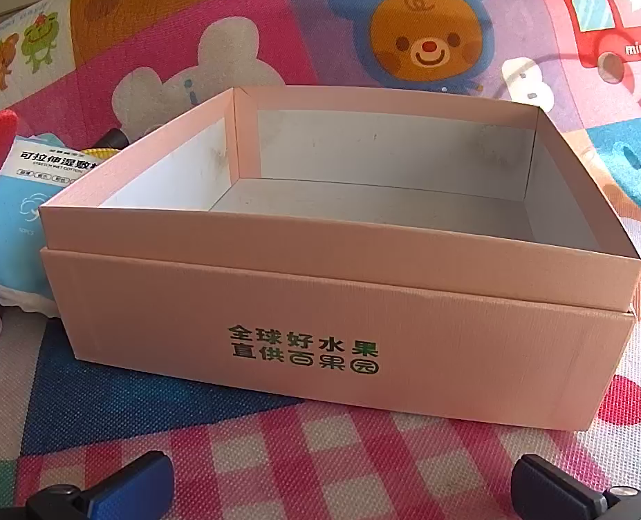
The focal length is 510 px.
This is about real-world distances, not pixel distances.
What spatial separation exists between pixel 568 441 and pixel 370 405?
0.230 feet

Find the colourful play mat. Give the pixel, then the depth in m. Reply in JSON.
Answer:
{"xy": [404, 493], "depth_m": 0.140}

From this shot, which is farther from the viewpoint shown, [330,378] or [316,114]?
[316,114]

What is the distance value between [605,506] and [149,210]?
0.465 feet

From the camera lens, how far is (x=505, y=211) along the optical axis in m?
0.30

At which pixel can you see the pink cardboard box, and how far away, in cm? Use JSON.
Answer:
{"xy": [341, 313], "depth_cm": 15.2}

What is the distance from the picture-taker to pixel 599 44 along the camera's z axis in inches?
14.26

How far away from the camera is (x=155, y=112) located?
39.4cm

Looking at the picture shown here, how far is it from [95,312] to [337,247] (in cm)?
9.5

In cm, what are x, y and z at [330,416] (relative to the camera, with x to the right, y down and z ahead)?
(0.3, 5.2, 16.8)

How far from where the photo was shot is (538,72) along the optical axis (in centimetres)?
37.0

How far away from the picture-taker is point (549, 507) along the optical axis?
9.7 cm

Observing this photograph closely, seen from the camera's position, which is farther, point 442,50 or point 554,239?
point 442,50

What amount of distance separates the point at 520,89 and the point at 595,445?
306 millimetres

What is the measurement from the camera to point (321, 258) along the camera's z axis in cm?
14.6

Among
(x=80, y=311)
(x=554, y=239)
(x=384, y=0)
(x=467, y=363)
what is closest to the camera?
(x=467, y=363)

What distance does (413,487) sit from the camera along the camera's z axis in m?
0.14

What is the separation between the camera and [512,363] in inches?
5.82

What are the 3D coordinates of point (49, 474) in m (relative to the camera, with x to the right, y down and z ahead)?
(-0.093, 0.069, 0.145)
